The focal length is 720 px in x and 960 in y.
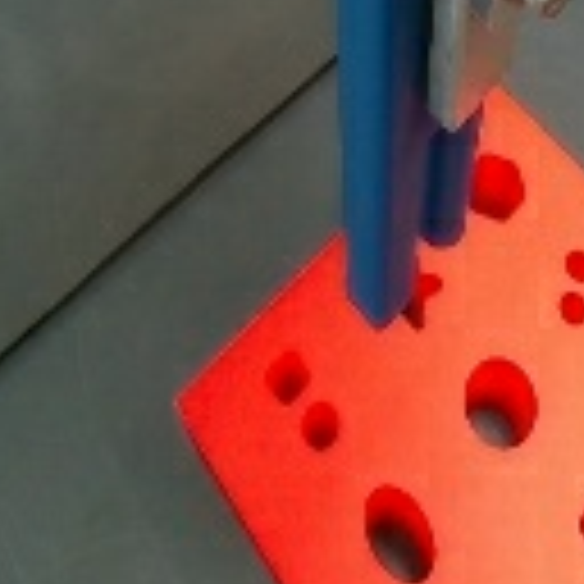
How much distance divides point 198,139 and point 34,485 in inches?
6.82

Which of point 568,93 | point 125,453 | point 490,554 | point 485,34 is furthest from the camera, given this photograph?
point 568,93

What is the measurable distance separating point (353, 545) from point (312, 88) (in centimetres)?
24.6

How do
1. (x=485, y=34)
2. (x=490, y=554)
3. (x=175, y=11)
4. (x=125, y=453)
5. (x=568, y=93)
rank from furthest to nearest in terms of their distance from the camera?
1. (x=568, y=93)
2. (x=175, y=11)
3. (x=125, y=453)
4. (x=490, y=554)
5. (x=485, y=34)

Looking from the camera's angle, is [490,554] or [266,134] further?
[266,134]

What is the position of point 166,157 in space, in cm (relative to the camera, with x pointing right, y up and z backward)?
(-7.6, 6.3, -44.6)

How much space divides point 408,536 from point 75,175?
240 mm

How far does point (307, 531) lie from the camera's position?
13.14 inches

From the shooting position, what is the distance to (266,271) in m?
0.44

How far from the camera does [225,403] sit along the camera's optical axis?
36.0 centimetres

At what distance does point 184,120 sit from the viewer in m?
0.45

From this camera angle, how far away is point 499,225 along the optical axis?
37.8cm

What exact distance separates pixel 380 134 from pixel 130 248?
13.15 inches

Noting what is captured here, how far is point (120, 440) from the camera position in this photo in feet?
1.35

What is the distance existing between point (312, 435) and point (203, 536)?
7.3cm

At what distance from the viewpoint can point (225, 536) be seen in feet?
1.27

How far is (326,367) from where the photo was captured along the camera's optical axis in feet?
1.18

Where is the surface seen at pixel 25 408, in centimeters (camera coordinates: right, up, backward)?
(-14.7, -4.7, -42.3)

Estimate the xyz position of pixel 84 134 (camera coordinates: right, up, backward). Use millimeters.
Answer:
(-119, 69, -426)

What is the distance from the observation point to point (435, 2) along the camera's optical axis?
0.12m

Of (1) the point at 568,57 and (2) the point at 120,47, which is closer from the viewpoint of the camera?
(2) the point at 120,47

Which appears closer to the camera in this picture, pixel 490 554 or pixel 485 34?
pixel 485 34

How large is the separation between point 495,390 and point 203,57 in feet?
0.76
